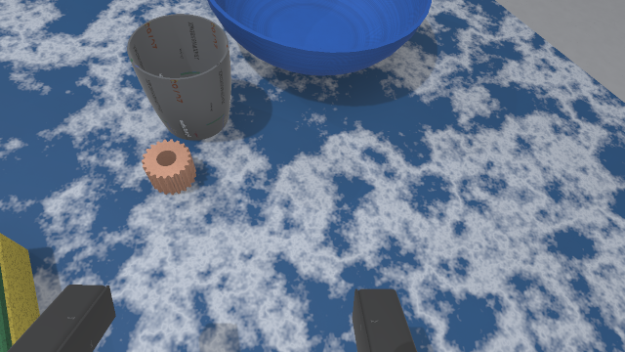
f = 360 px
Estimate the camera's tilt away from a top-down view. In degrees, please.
32 degrees
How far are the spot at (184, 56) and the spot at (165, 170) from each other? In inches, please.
3.5 inches
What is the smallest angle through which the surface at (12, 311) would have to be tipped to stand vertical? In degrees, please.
2 degrees
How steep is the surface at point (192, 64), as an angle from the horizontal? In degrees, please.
84 degrees
